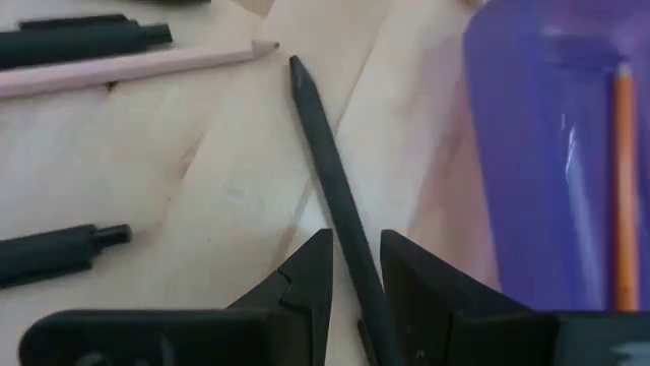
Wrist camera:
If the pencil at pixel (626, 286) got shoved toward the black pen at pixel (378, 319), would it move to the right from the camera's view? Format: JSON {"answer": "no"}
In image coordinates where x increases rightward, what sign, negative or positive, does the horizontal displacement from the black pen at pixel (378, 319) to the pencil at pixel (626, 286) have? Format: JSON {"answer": "positive"}
